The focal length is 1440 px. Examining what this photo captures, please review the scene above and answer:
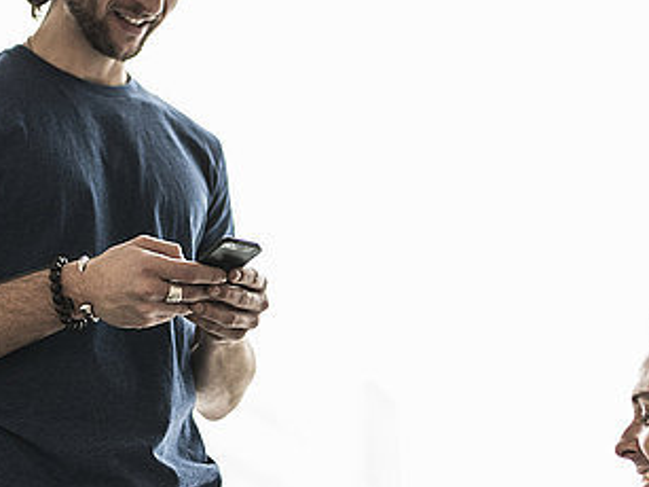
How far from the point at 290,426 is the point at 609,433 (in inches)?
20.4

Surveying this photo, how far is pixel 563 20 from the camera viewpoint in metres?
2.55

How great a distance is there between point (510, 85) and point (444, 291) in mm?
389

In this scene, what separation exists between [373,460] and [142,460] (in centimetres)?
73

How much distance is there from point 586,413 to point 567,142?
1.55 feet

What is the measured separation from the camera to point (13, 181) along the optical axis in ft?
5.71

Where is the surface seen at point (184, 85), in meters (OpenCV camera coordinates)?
(-0.24, -0.27, 2.50)

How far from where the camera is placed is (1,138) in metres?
1.75

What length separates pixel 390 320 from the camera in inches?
95.1

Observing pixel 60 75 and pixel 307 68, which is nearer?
pixel 60 75

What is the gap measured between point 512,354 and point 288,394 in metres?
0.38

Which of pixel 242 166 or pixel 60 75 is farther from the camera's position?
pixel 242 166

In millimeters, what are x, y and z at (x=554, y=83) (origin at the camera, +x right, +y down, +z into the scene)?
(401, -278, 2523)

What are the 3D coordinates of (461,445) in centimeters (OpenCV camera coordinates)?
(22, 33, 235)

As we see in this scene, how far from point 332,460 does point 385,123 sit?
59cm

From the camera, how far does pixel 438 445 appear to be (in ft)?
7.70

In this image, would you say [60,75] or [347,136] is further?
[347,136]

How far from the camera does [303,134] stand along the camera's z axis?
2493 mm

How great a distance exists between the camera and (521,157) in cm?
248

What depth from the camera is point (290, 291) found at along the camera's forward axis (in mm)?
2425

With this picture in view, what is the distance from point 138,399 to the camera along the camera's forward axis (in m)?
1.74
